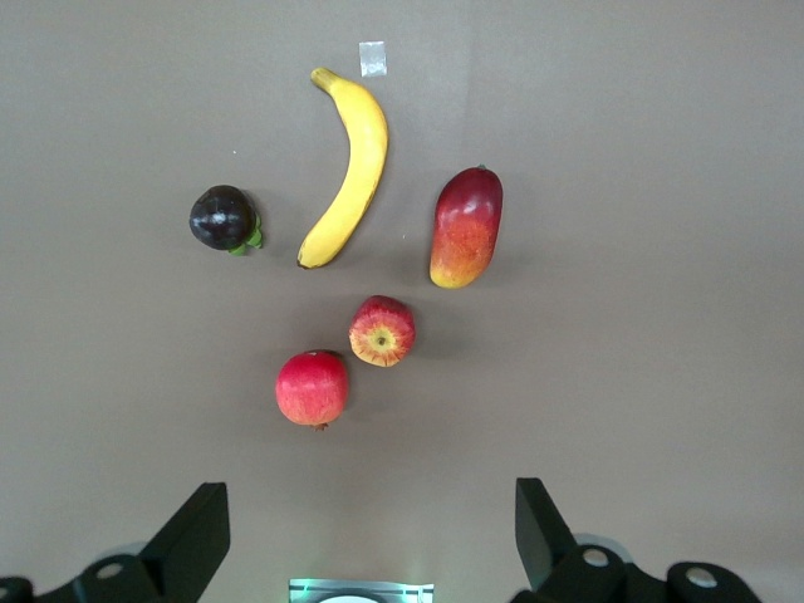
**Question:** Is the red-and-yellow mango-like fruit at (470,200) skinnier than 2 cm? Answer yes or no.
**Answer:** No

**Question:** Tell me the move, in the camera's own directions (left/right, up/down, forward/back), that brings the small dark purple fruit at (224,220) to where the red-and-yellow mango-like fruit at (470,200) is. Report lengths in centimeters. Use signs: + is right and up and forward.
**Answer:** 22.9, 1.6, -1.0

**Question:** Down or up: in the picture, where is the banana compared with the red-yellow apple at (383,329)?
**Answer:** up

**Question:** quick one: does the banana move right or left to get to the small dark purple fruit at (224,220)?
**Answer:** left

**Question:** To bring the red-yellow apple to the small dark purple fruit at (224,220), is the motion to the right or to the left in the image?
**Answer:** left

